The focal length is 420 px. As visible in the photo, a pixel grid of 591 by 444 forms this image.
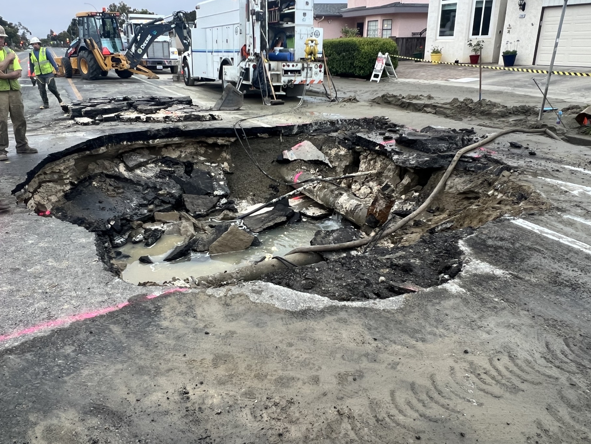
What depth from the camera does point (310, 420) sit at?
2303 mm

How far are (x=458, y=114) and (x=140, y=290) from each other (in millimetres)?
9904

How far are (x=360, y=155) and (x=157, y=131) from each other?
161 inches

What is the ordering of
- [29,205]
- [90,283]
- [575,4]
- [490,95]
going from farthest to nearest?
[575,4]
[490,95]
[29,205]
[90,283]

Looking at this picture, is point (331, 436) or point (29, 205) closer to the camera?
point (331, 436)

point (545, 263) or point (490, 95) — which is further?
point (490, 95)

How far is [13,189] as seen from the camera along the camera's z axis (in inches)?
219

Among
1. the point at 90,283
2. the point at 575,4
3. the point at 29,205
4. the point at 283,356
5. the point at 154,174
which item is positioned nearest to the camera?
the point at 283,356

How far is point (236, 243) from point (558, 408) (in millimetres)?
4733

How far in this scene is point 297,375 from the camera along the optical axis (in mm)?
2612

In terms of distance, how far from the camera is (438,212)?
6198 millimetres

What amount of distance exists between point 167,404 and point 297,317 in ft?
3.67

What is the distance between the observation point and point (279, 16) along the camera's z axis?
1409cm

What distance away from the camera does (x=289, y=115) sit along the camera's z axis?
436 inches

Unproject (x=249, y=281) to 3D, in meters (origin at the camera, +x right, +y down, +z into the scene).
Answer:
(-0.40, 0.52, 3.71)

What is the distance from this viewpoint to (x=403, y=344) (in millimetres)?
2903

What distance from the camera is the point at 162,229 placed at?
712cm

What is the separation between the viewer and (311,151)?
8936 millimetres

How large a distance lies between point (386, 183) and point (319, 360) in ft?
17.1

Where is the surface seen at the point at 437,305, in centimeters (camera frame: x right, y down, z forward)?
(110, 65, 332)

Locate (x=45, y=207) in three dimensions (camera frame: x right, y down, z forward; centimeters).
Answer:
(-352, -20, 591)

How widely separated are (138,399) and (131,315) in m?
0.85

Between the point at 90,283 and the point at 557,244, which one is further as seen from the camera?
the point at 557,244
